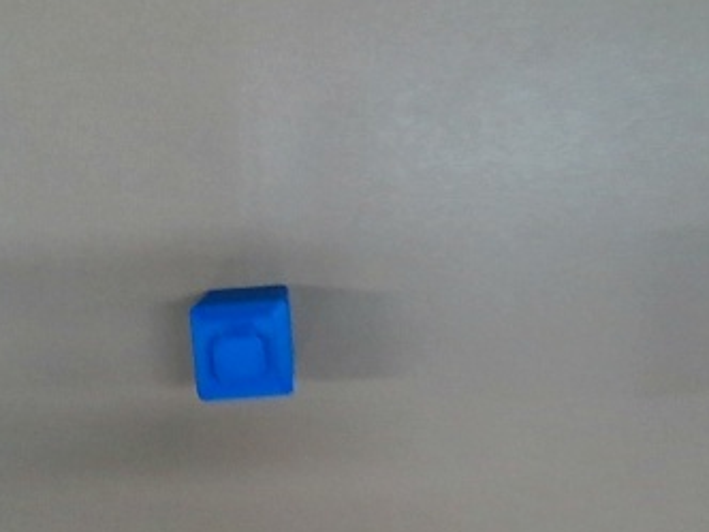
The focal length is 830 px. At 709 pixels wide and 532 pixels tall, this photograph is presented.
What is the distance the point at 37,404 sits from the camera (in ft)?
1.499

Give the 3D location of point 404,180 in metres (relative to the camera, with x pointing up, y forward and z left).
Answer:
(0.045, 0.450, -0.027)

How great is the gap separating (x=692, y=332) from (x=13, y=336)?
0.378 m

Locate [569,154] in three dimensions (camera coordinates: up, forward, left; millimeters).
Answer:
(59, 450, -114)

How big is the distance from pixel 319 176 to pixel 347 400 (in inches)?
4.91

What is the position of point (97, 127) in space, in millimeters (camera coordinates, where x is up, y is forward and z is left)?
(74, 446, 138)

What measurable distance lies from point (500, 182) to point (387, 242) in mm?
68

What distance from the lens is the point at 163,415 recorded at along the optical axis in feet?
1.503

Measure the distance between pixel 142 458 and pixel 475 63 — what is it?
28.4 centimetres

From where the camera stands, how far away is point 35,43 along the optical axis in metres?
0.442

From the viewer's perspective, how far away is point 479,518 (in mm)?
464

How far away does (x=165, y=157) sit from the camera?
1.469 ft

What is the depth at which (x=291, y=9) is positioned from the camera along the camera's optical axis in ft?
1.451

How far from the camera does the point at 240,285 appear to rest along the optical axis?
45.3 centimetres

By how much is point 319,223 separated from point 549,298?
5.23 inches

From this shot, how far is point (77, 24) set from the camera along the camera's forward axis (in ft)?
1.449

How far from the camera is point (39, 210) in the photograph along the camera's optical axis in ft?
1.473

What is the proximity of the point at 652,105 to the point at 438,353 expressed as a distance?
174 millimetres
